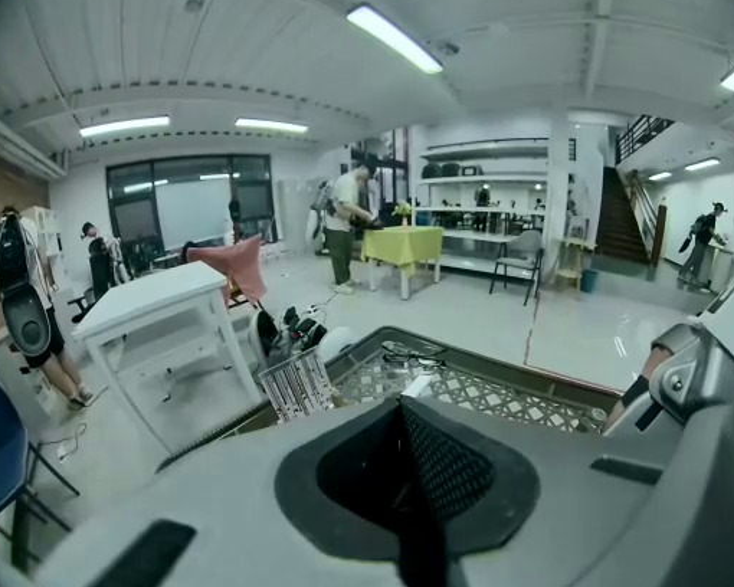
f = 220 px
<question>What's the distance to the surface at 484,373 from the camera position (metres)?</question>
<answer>Around 0.42 m</answer>
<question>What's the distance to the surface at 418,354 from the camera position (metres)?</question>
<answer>Around 0.48 m</answer>
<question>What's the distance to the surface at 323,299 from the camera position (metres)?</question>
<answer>Around 2.53 m</answer>
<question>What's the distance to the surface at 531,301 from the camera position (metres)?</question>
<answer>Around 2.06 m</answer>
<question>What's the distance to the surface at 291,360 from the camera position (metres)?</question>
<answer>Around 0.28 m</answer>
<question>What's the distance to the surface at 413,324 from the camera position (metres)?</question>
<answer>Around 1.90 m</answer>
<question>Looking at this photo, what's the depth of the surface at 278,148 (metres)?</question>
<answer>Around 4.36 m</answer>
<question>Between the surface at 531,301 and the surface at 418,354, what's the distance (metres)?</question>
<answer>Around 2.35 m</answer>
